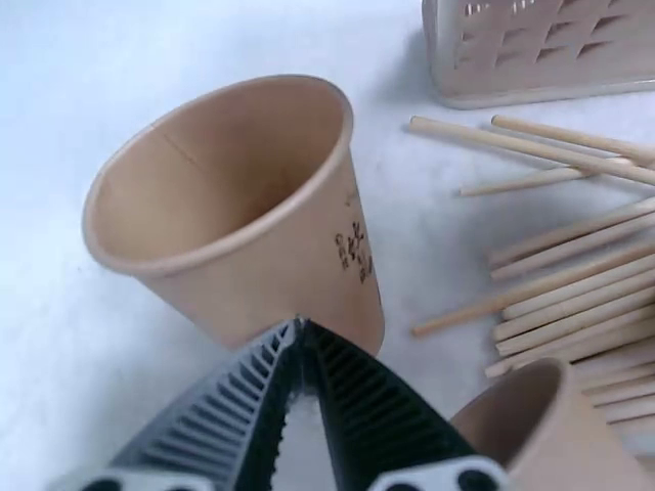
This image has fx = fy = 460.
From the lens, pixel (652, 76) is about 18 centimetres away.
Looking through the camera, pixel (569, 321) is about 16 centimetres away.
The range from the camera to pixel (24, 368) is 18 centimetres.
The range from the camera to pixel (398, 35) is 21 centimetres.
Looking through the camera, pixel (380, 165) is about 19 centimetres away.
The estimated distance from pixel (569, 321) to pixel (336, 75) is 14 centimetres.
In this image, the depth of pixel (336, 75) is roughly 21 centimetres.
